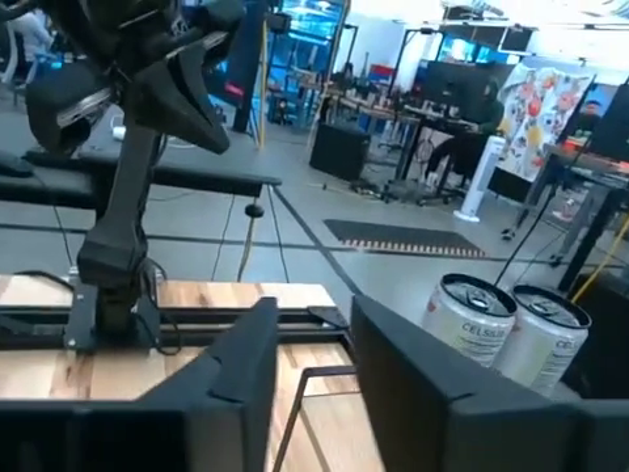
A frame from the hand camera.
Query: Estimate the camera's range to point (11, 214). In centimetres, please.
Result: About 248.7 centimetres
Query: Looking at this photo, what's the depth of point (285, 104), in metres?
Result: About 5.946 metres
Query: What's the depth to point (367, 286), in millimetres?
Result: About 2747 millimetres
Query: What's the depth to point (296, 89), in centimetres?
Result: About 581.4 centimetres
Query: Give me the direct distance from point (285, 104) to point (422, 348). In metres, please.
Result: About 6.173 metres
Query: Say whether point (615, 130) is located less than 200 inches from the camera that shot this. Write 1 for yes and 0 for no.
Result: 1
